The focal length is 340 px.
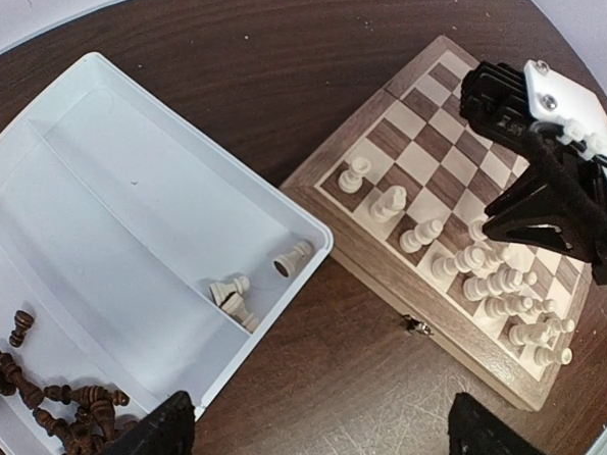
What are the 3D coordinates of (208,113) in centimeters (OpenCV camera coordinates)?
(-8.3, -9.9, 28.1)

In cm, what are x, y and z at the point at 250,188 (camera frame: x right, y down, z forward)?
(-3.7, -2.8, 23.8)

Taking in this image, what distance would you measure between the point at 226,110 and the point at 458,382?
0.989 ft

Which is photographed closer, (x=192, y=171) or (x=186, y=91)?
(x=192, y=171)

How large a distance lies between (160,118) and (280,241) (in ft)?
0.448

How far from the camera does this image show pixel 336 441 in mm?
214

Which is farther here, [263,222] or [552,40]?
[552,40]

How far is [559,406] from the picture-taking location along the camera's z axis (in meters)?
0.243

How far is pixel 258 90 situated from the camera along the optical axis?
0.971ft

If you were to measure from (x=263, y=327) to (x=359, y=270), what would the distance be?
0.084m

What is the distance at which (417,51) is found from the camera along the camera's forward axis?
13.78 inches

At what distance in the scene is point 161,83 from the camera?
285 mm

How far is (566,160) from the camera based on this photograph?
0.145 meters

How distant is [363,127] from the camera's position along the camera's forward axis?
0.269m

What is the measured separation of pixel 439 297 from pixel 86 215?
10.91 inches

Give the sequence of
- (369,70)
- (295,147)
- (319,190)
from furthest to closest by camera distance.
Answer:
(369,70) > (295,147) > (319,190)

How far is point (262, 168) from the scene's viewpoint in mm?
272

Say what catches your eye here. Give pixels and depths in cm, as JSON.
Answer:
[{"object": "white tray", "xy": [137, 114], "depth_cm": 26.5}]
